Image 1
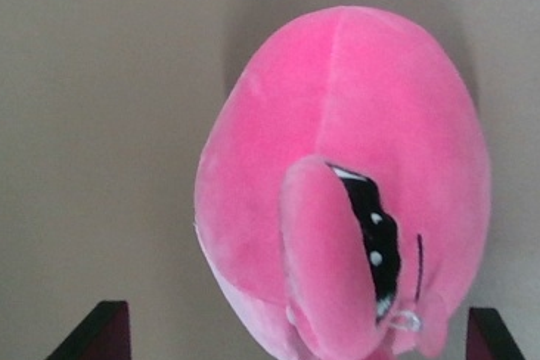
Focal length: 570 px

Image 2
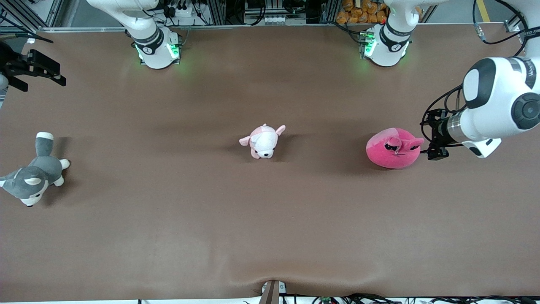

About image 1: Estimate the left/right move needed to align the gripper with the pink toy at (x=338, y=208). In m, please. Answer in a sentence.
To be in line with the pink toy at (x=338, y=208), the fingertips should slide 0.011 metres right.
